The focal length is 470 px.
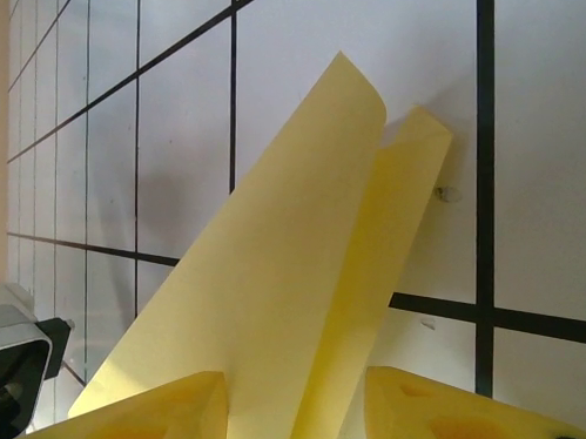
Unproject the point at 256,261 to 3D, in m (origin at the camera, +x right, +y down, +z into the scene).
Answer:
(-0.008, 0.010, 0.108)

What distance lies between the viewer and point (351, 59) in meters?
0.127

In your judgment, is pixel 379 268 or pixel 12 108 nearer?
pixel 379 268

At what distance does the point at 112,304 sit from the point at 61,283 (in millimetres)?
131

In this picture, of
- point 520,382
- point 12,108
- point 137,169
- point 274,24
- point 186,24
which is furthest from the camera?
point 12,108

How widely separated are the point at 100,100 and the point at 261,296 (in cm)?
25.4

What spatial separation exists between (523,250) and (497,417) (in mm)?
35

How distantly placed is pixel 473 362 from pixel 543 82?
58mm

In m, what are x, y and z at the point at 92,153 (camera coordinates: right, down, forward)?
(-0.139, -0.046, 0.317)

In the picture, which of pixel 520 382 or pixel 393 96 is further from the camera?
pixel 393 96

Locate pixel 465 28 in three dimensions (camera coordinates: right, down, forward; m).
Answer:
(0.037, -0.041, 0.101)

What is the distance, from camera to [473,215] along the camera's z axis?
0.099 metres

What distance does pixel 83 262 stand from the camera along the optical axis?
33.4 cm

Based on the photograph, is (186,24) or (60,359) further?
(186,24)

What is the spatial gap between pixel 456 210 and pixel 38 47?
0.510 m

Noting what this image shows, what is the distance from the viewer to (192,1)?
20.2 cm

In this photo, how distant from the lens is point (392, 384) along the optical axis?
0.265 feet

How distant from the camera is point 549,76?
0.287 feet

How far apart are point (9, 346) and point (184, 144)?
0.106 metres

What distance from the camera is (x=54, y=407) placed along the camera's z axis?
407 millimetres

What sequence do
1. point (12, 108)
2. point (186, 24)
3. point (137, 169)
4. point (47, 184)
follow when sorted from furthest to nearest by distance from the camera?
point (12, 108)
point (47, 184)
point (137, 169)
point (186, 24)

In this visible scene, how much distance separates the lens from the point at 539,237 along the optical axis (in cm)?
8.9

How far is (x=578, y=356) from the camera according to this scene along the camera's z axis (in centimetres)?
8.3
